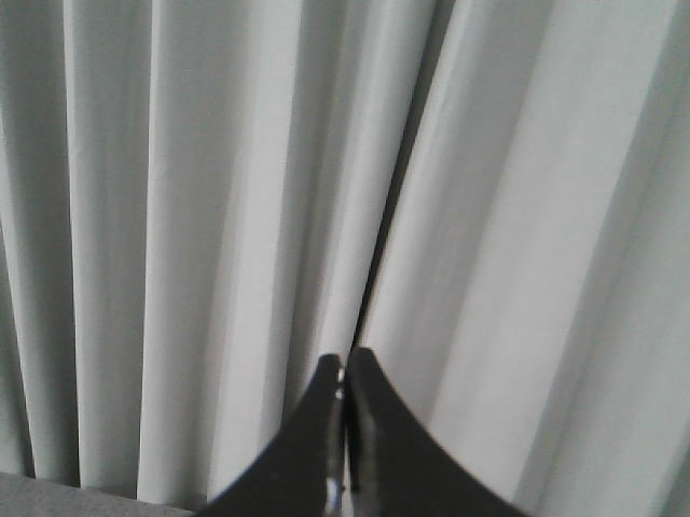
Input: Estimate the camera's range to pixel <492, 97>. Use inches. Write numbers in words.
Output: twenty-one inches
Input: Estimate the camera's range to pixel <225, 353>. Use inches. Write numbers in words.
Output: twenty-six inches
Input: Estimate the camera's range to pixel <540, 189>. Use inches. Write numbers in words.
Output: twenty-two inches
